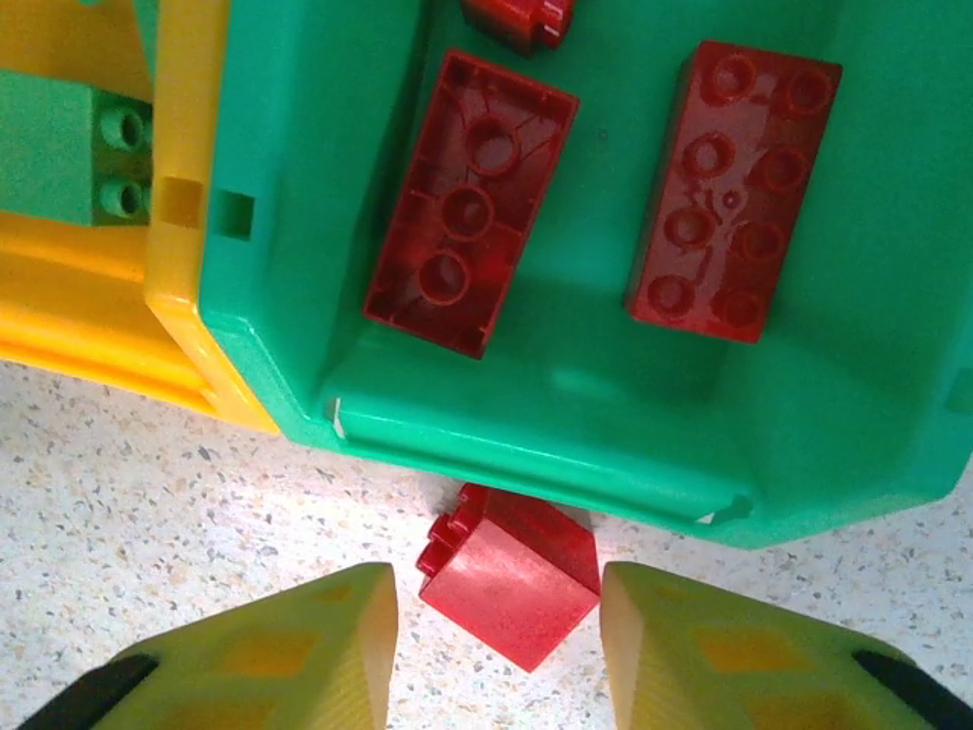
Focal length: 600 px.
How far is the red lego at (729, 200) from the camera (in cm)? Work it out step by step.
Actual span ≈ 6.2 cm
Edges: (695, 330), (768, 52)
Span in pixels = √((768 - 695)² + (330 - 52)²) = 287 px
Depth = focal length · actual span / span in pixels = 600 · 6.2 / 287 = 13.0 cm
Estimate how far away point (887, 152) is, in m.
0.11
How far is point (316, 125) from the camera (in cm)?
9.8
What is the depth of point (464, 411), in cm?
13.4
